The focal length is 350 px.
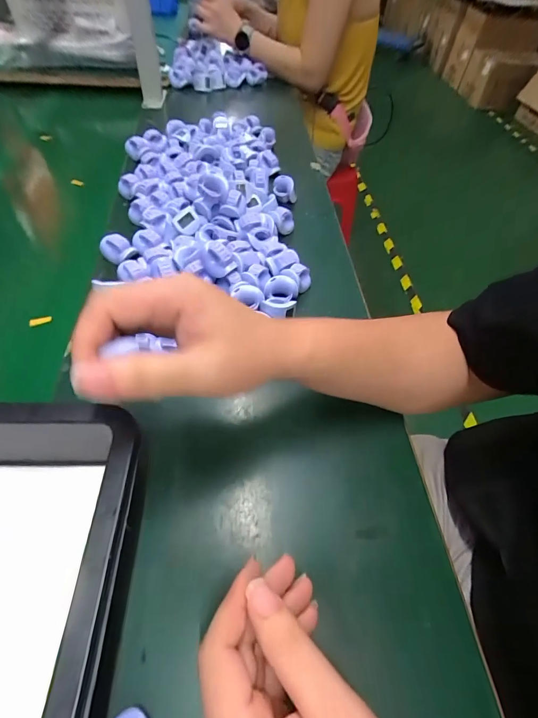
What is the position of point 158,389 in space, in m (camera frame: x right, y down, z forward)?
(-0.060, 0.017, 0.189)

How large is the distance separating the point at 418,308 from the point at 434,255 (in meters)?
0.409

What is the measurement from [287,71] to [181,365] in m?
0.988

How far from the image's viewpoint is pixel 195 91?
0.787 m

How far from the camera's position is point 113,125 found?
31.48 inches

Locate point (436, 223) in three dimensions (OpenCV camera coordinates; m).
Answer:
(0.815, -0.659, 1.705)

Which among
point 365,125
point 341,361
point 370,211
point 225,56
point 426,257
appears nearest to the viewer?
point 341,361

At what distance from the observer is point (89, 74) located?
2.527 feet

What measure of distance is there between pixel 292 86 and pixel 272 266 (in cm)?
78.7

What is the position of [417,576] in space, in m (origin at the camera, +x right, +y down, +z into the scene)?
(0.118, 0.173, 0.279)

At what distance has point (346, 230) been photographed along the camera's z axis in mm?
1227

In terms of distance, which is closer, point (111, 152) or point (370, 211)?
point (111, 152)

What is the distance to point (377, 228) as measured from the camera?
187.2cm

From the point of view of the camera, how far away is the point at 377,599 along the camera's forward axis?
0.278 meters

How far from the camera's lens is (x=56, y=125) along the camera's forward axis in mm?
836

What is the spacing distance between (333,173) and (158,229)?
857mm

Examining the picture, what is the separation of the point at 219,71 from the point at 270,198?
0.509 m

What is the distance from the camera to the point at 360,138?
1086 mm

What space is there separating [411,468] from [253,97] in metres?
0.944

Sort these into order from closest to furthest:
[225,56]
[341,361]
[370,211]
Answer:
[341,361] < [225,56] < [370,211]

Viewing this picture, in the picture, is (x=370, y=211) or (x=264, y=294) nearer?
(x=264, y=294)

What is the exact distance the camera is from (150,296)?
193 millimetres

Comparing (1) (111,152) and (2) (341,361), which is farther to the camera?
(1) (111,152)
